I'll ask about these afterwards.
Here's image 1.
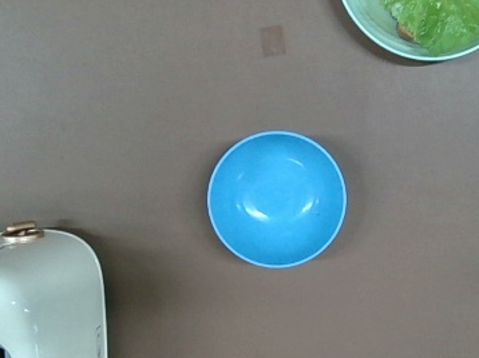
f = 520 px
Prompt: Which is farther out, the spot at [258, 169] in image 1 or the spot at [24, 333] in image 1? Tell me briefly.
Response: The spot at [258, 169] in image 1 is farther.

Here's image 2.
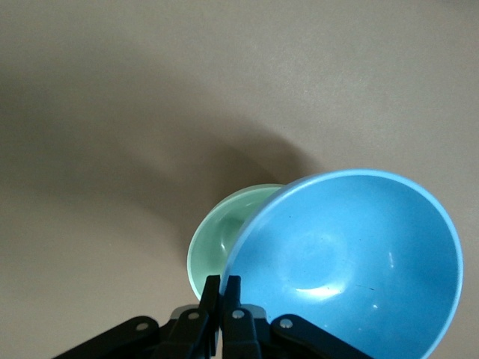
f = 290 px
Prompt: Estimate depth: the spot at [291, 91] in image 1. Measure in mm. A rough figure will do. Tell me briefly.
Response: Around 543 mm.

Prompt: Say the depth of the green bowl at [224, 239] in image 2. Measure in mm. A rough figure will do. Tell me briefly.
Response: About 258 mm.

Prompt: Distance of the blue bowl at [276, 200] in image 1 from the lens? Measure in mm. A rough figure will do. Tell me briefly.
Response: I'd estimate 545 mm.

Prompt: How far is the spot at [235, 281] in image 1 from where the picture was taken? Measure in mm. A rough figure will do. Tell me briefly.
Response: 570 mm.

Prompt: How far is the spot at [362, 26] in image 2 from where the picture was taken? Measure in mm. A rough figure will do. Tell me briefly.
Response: The spot at [362, 26] in image 2 sits about 230 mm away.

